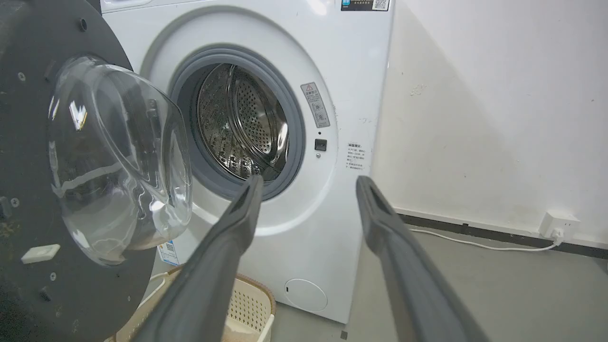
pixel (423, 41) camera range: 76 centimeters
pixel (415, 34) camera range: 76 centimeters
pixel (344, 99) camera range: 38 centimeters
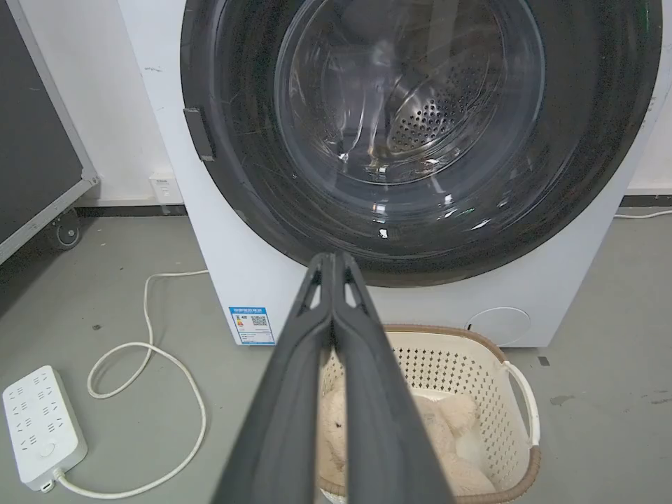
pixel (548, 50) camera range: 33 centimeters
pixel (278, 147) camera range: 44 centimeters
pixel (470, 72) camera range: 40 centimeters
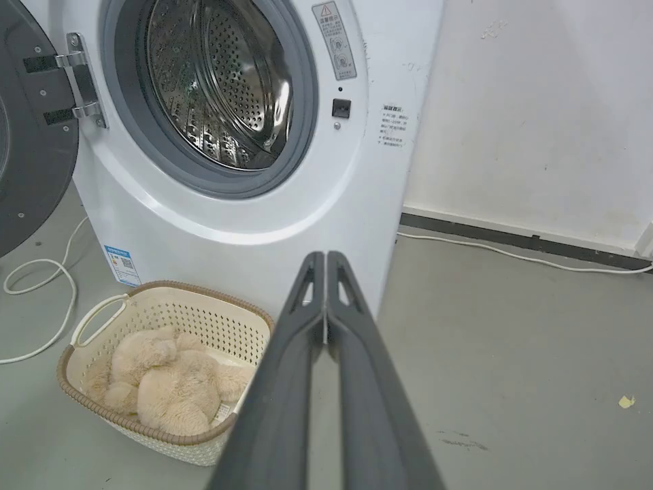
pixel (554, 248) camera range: 99 centimeters
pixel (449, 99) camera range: 86 centimeters
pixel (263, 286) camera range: 62 centimeters
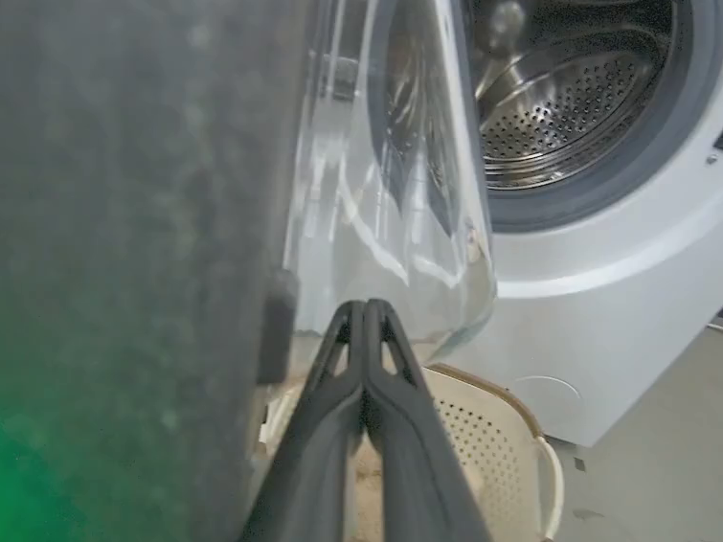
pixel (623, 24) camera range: 69 centimeters
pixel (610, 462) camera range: 70 centimeters
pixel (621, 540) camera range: 60 centimeters
